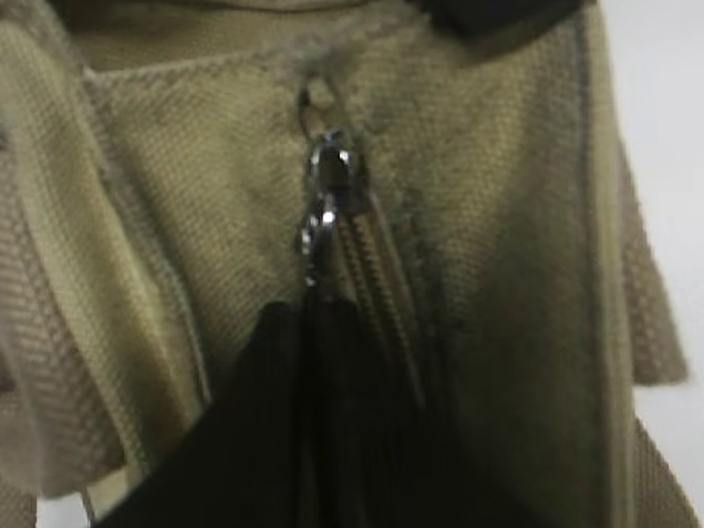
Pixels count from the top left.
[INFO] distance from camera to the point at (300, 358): 10.3 cm
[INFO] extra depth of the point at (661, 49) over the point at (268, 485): 26.8 cm
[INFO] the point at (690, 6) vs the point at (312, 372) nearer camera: the point at (312, 372)
